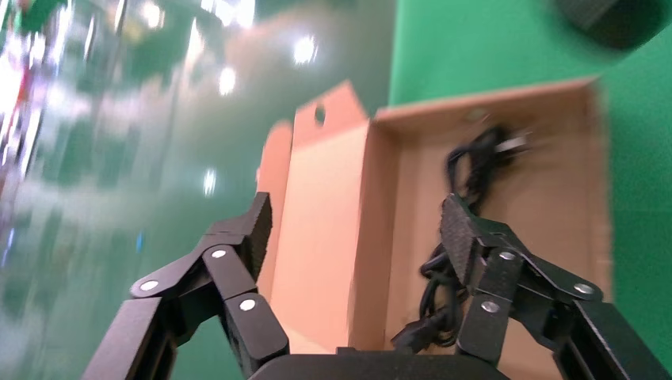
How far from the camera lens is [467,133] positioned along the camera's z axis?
325mm

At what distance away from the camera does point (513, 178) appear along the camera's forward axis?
0.962ft
